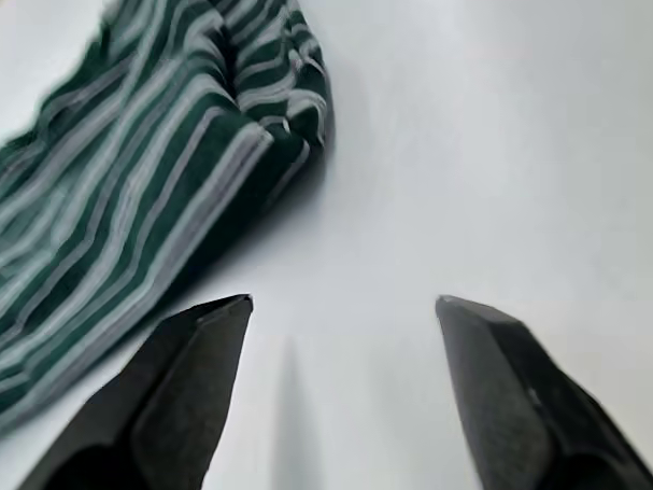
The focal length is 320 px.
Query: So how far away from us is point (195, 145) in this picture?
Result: 14.9 cm
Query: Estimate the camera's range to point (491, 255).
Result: 11.0 cm
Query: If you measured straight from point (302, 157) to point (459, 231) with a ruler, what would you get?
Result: 7.3 cm
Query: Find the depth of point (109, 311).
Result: 16.9 cm
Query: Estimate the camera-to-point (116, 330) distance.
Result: 16.6 cm
